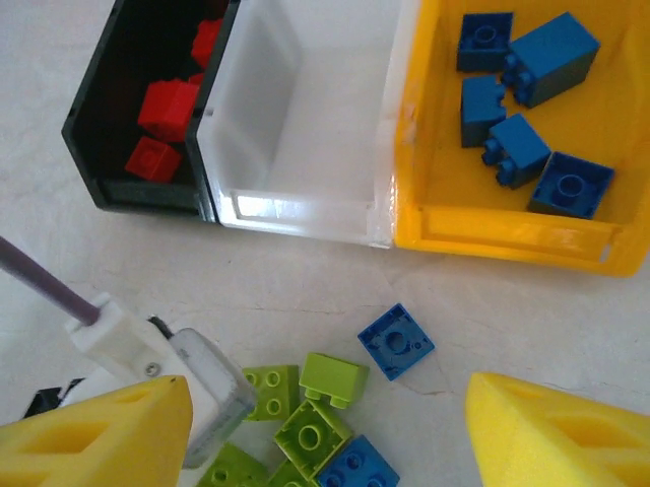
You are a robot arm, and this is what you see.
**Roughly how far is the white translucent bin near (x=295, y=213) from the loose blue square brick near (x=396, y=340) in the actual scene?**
around 9.8 cm

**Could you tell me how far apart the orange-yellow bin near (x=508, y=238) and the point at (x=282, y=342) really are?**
around 15.5 cm

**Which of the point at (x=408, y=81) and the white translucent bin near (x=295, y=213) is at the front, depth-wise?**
the point at (x=408, y=81)

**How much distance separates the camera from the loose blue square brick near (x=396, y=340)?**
around 22.9 cm

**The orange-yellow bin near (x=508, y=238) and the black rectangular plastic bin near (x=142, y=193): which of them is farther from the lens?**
the black rectangular plastic bin

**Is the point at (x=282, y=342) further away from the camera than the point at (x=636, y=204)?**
yes

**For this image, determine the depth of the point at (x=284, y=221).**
around 25.7 cm

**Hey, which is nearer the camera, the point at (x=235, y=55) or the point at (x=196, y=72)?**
the point at (x=235, y=55)

